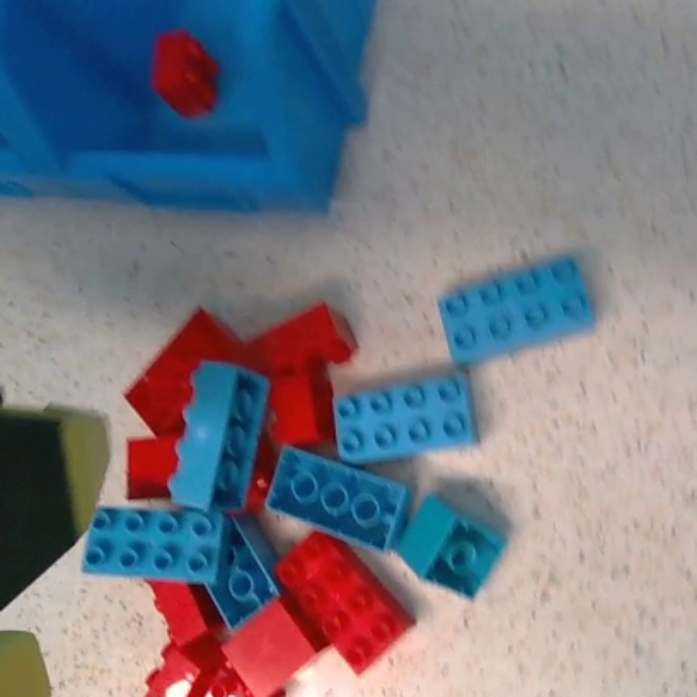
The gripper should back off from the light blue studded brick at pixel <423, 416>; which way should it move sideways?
left

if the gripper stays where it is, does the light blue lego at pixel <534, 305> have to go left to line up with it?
yes

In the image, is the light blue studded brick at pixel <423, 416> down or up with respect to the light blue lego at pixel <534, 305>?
down

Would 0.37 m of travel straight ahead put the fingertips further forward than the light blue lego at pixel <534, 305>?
yes

